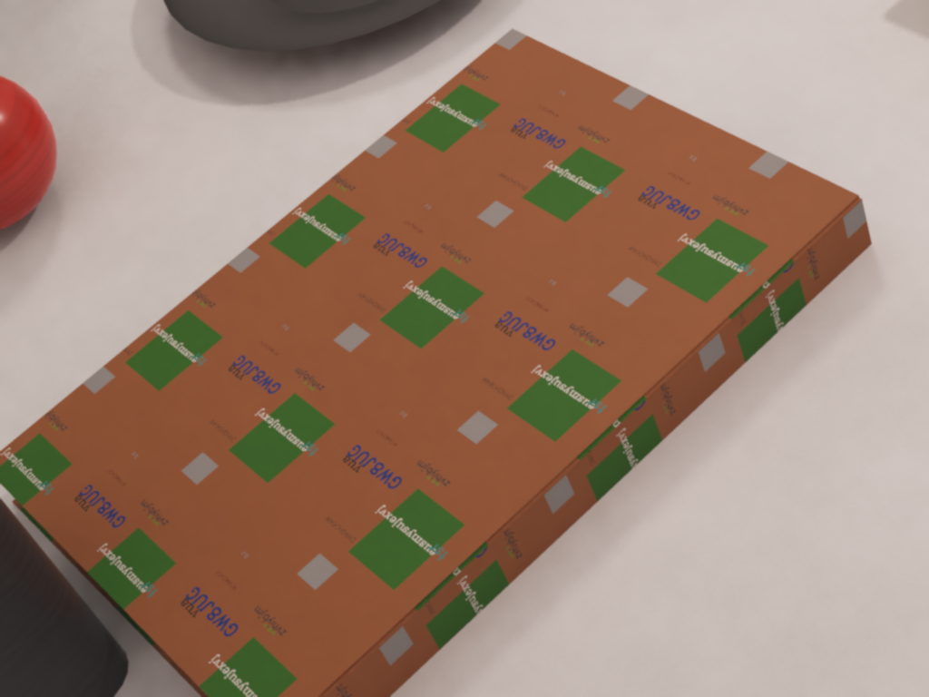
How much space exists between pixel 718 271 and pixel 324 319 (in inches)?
4.95

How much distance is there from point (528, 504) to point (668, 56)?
207 millimetres

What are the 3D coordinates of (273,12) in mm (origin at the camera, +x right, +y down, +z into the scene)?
(-75, -132, 733)

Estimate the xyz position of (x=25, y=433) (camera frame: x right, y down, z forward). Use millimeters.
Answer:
(-140, 27, 595)

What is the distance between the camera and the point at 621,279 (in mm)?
557

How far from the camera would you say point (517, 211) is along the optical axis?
1.941 feet

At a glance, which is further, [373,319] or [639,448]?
[373,319]

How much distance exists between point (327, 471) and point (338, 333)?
0.055 metres

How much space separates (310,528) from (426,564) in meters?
0.041

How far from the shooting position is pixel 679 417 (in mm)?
539

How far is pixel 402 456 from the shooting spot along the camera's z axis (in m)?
0.538

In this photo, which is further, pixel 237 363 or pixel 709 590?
pixel 237 363

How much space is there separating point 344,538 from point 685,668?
10.4cm

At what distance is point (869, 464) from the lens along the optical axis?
0.511 m

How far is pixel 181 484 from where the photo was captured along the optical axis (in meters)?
0.558

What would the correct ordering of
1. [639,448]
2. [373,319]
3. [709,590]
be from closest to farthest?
[709,590]
[639,448]
[373,319]

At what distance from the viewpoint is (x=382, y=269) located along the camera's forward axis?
0.594 meters

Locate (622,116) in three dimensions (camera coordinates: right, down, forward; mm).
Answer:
(52, -75, 606)

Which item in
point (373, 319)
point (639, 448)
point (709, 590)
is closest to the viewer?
point (709, 590)

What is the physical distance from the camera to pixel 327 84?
27.65 inches

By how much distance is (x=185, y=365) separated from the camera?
0.593 meters

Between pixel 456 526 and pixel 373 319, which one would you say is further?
pixel 373 319

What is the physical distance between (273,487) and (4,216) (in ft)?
0.655
